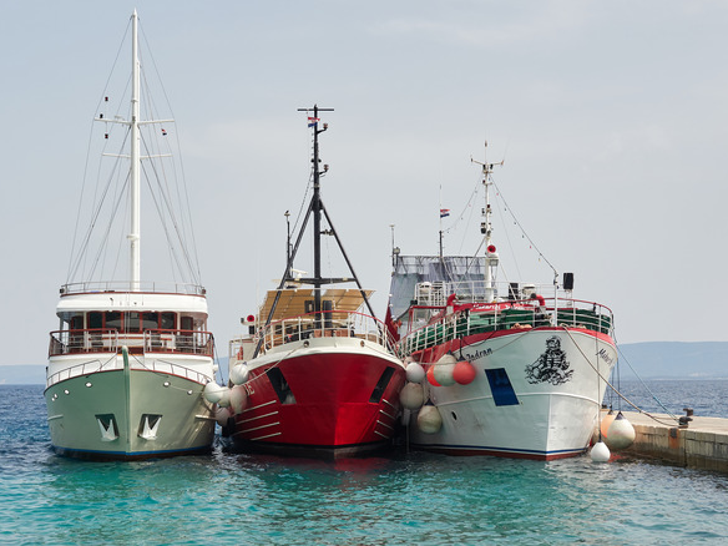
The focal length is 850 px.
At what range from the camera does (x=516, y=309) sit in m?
24.2

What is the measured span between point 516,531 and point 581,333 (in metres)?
8.98

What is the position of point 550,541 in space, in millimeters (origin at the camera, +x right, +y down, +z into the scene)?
(3351, 4843, 15530)

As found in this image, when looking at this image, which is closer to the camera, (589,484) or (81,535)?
(81,535)

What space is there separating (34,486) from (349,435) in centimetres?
858

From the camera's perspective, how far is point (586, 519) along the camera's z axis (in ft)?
56.8

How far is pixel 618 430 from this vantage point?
23.8 metres

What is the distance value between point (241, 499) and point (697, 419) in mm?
18568

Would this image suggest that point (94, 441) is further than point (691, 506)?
Yes

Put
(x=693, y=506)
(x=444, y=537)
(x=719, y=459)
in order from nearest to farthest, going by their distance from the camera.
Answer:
(x=444, y=537)
(x=693, y=506)
(x=719, y=459)

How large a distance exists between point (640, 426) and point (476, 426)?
548cm

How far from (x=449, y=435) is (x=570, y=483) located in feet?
19.8

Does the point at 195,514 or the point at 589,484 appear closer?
the point at 195,514

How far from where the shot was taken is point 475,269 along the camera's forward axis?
158 feet

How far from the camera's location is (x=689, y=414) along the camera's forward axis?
27102mm

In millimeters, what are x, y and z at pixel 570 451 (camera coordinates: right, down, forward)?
(5853, 5088, 24525)

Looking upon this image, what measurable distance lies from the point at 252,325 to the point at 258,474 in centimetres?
1370

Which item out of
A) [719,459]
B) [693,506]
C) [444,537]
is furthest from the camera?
[719,459]

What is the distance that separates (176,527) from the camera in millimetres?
16307

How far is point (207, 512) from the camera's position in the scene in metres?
17.7

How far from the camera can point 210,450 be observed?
26944mm

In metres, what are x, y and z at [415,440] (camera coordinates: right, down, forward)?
(1.75, 5.69, 29.00)

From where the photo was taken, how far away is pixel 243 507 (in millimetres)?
18205
